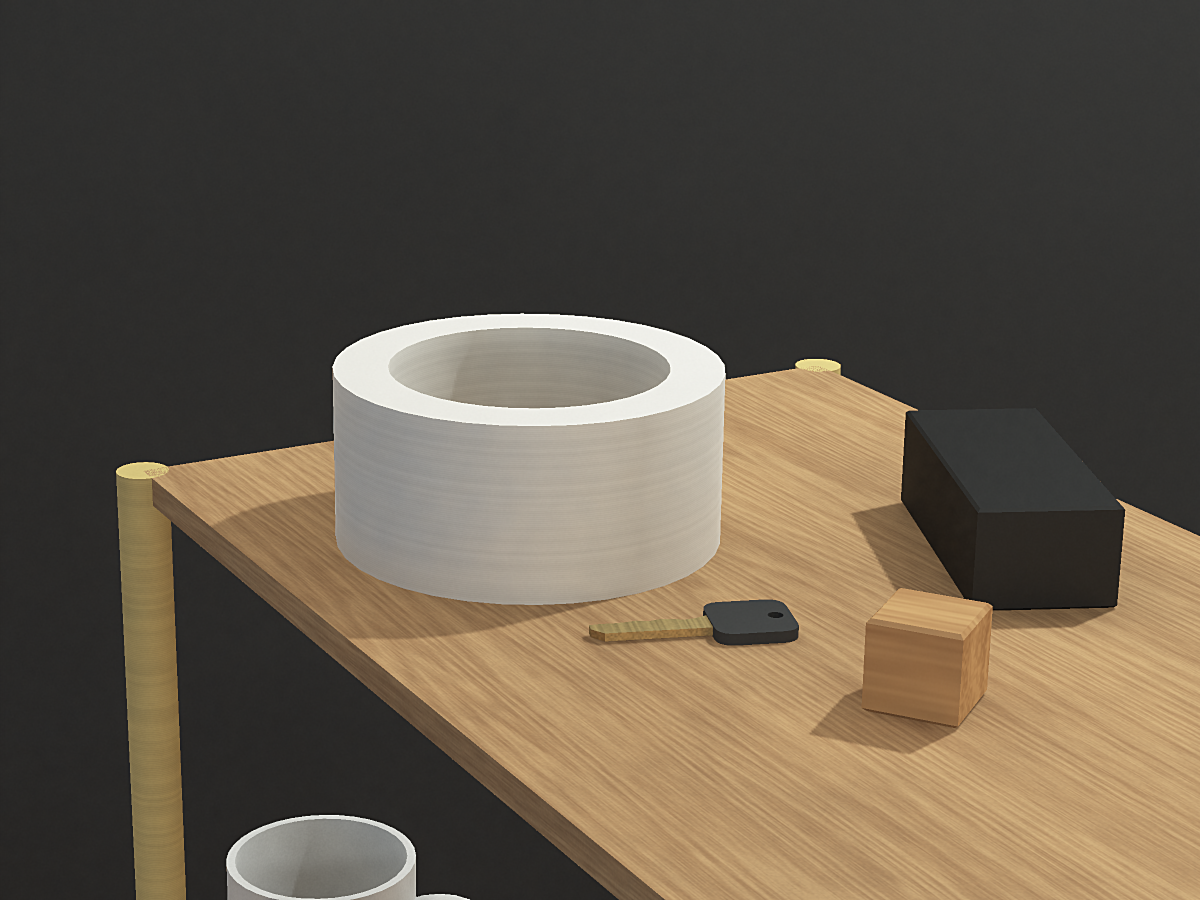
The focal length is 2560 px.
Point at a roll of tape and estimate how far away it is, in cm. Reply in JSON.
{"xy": [528, 468], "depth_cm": 64.2}
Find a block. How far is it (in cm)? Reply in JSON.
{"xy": [926, 657], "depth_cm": 58.3}
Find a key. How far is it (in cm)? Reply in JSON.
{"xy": [716, 623], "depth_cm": 63.6}
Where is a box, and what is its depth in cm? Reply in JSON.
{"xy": [1011, 509], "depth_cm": 64.6}
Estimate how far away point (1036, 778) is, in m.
0.56
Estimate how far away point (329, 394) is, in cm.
124.6
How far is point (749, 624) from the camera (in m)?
0.64
